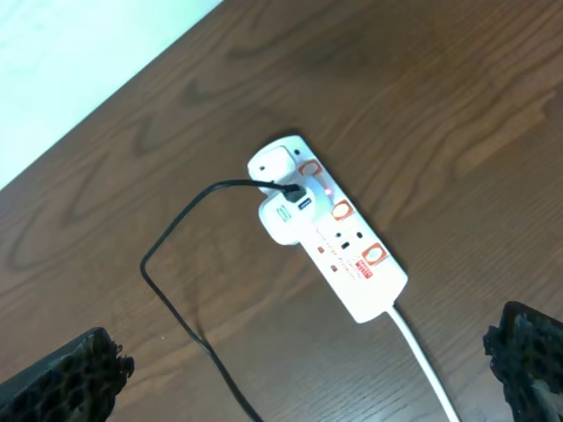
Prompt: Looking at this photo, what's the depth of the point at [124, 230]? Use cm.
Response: 47.7 cm.

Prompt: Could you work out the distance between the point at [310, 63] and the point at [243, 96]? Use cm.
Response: 8.7 cm.

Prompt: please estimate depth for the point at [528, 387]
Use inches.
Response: 2.8 in.

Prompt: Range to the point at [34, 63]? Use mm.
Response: 415 mm.

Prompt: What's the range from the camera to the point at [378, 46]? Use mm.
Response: 417 mm.

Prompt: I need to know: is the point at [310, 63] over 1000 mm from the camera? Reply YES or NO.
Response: NO.

